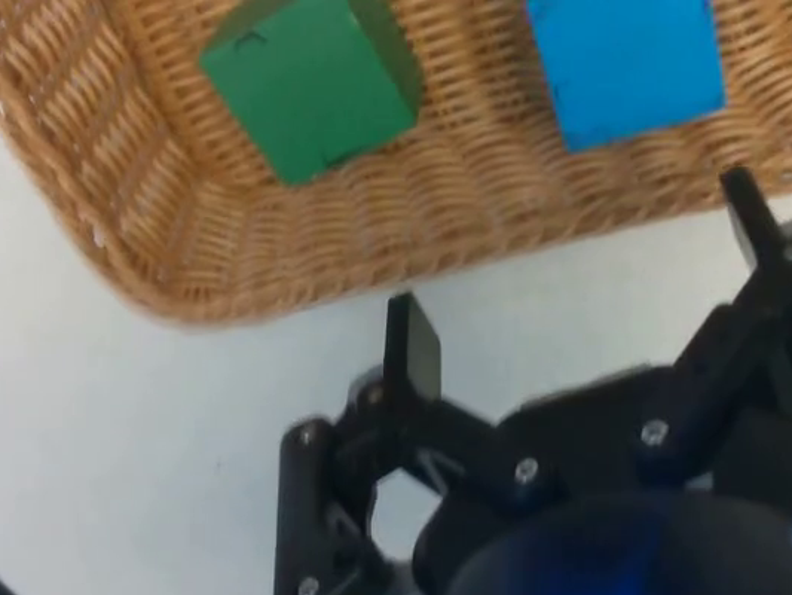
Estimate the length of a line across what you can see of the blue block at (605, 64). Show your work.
Real size ≈ 3.5 cm
Opposite edges: (545, 76), (718, 44)
Size in the image = √((718 − 545)² + (76 − 44)²) = 176 px
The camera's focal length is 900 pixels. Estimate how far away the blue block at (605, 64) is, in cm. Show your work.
Distance = focal length × real size ÷ size in the image = 900 × 3.5 ÷ 176 = 17.9 cm
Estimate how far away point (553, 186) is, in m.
0.316
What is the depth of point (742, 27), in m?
0.315
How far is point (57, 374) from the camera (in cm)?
44.1
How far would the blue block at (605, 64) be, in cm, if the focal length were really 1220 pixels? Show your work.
Distance = focal length × real size ÷ size in the image = 1220 × 3.5 ÷ 176 = 24.3 cm
